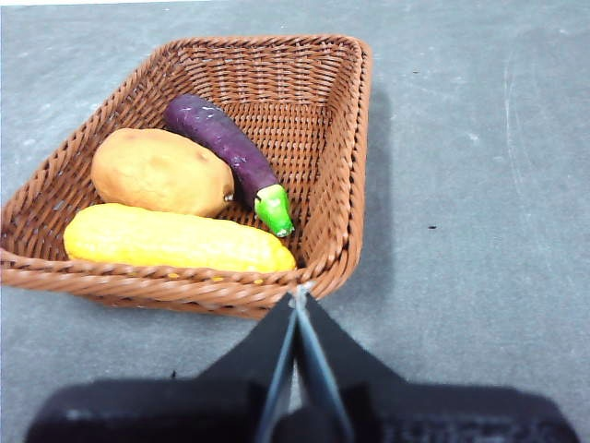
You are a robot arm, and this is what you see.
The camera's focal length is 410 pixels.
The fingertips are 9.5cm off the table.
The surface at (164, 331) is 0.0cm above the table.
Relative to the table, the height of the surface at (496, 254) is 0.0cm.
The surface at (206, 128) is 5.2cm above the table.
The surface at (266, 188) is 4.1cm above the table.
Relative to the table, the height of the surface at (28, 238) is 5.2cm.
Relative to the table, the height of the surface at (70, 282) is 6.5cm.
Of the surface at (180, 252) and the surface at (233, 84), the surface at (233, 84) is lower.
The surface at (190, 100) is 5.4cm above the table.
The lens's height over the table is 20.7cm.
